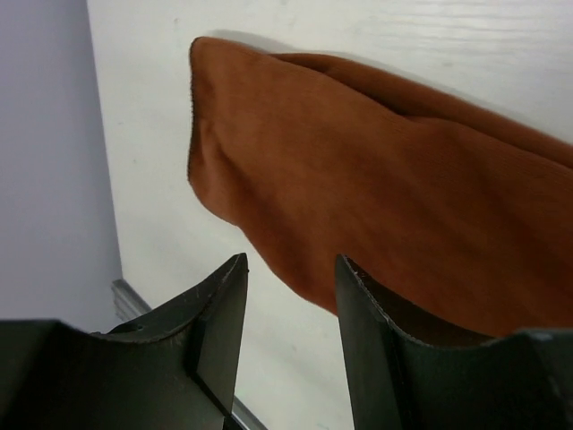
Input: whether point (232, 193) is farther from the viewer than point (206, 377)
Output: Yes
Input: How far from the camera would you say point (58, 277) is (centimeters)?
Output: 52.5 centimetres
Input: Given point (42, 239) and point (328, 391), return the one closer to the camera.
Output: Point (328, 391)
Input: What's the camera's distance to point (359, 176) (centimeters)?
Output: 20.7 centimetres
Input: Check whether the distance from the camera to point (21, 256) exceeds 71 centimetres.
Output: No
